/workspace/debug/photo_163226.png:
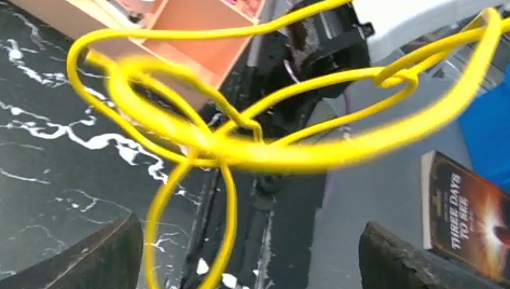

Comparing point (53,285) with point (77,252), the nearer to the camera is point (53,285).
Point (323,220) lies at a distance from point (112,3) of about 12.1 inches.
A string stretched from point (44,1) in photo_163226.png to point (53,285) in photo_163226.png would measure 15.5 inches.
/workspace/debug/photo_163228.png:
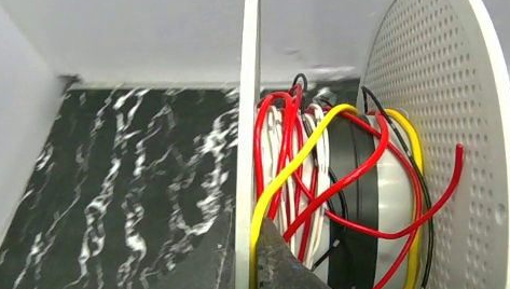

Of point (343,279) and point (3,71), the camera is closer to point (343,279).
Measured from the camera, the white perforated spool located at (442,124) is 5.8 inches away.
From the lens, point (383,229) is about 6.2 inches away.
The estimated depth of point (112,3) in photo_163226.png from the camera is 17.4 inches.
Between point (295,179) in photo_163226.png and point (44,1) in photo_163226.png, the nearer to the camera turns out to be point (44,1) in photo_163226.png.
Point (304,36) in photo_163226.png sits 17.5 inches from the camera.
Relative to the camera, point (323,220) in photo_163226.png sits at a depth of 20.2 inches.
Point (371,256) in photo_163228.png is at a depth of 6.2 inches.
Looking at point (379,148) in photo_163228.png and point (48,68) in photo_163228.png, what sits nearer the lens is point (379,148) in photo_163228.png.
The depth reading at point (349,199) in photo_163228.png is 6.2 inches.
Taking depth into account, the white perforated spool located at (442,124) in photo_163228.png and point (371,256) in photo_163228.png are 2.0 inches apart.
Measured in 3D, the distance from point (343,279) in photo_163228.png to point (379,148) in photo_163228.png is 1.9 inches.
